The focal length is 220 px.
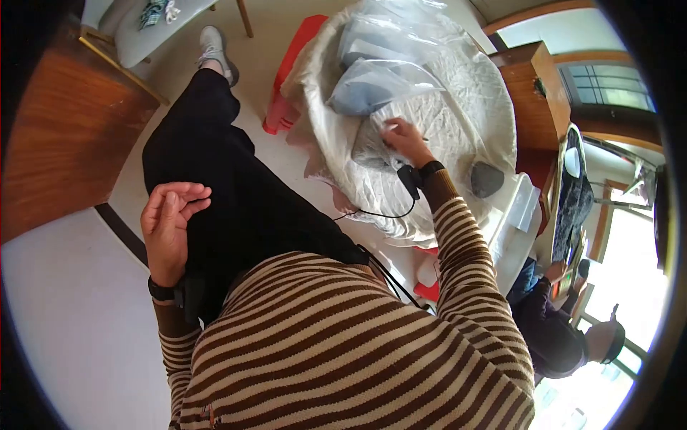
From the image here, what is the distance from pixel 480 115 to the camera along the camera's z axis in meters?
0.578

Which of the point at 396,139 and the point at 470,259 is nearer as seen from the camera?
the point at 470,259

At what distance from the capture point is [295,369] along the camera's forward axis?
156 millimetres

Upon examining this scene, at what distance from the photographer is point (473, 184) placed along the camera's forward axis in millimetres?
598

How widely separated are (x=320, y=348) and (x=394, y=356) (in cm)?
6.4

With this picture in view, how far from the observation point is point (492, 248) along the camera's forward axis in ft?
2.080

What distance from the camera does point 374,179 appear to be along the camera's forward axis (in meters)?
0.532

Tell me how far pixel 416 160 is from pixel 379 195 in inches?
5.52

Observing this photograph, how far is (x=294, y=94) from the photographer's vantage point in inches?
18.06

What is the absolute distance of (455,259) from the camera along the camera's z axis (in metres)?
0.339

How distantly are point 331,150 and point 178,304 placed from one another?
392 millimetres

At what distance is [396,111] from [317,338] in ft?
1.783

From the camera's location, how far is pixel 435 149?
0.562 metres

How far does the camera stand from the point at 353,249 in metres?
0.421

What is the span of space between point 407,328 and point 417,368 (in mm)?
45

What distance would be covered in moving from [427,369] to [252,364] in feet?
0.498

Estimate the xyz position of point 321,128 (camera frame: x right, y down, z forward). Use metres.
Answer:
(-0.027, -0.184, 0.414)

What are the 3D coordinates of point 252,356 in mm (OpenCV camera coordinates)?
(-77, 126, 166)

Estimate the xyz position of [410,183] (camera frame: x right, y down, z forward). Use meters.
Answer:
(0.147, -0.072, 0.412)
